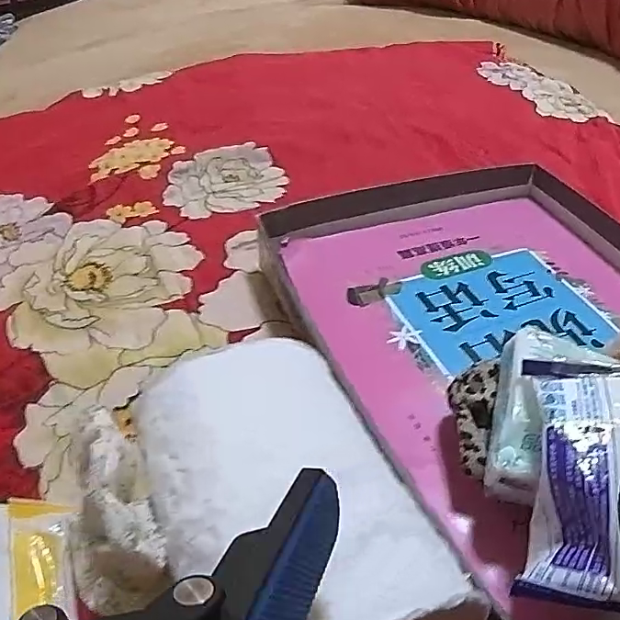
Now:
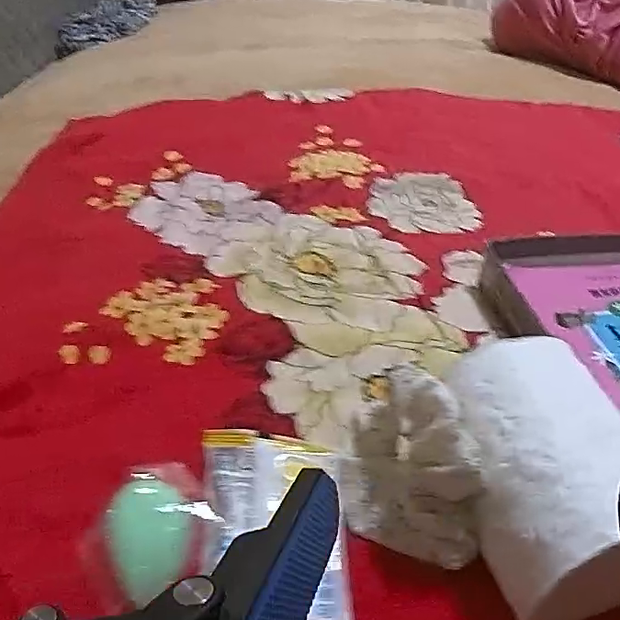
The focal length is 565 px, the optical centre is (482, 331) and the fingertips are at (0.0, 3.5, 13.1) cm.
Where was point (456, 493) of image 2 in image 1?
[142, 571]
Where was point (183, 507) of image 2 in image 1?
out of view
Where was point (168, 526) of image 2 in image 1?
out of view
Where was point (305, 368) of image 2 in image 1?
[56, 408]
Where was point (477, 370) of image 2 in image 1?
[160, 403]
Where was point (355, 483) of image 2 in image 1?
[80, 550]
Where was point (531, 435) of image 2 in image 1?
[196, 497]
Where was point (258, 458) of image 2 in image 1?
out of view
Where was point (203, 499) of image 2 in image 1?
out of view
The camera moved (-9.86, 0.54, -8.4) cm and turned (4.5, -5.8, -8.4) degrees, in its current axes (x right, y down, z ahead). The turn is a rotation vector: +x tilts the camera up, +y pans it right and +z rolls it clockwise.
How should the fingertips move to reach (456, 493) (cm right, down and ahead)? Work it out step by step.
Same point in image 1: (142, 571)
Lens distortion: too large to triangulate
Depth by eye ≈ 23.9 cm
Right of the camera ≈ -1.1 cm
Down from the camera ≈ 7.1 cm
Offset = (right, down, depth) - fingertips = (-1.1, 7.1, 23.9) - (0.0, 3.5, 13.1) = (-1.1, 3.6, 10.8) cm
Between the fingers? no
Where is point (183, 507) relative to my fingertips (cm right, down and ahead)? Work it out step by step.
Same point in image 1: out of view, so can't triangulate
Depth by eye ≈ 22.7 cm
Right of the camera ≈ -13.9 cm
Down from the camera ≈ 8.2 cm
Offset = (right, down, depth) - fingertips = (-13.9, 8.2, 22.7) - (0.0, 3.5, 13.1) = (-13.9, 4.7, 9.6) cm
Between the fingers? no
